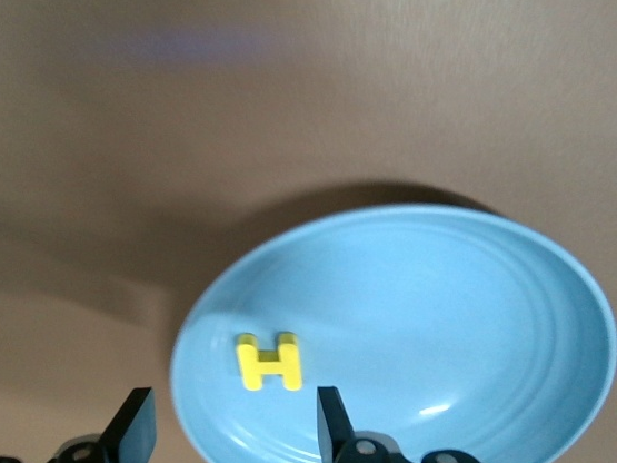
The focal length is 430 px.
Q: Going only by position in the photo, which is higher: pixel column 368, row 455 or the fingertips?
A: In the photo, the fingertips appear higher than pixel column 368, row 455.
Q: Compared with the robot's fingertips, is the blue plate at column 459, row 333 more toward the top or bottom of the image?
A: The blue plate at column 459, row 333 is closer to the top edge than the robot's fingertips.
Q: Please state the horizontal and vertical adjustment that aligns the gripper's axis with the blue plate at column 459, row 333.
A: The move is 10.5 cm right and 1.3 cm up.
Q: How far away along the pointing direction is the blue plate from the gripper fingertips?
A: Approx. 4.2 cm.
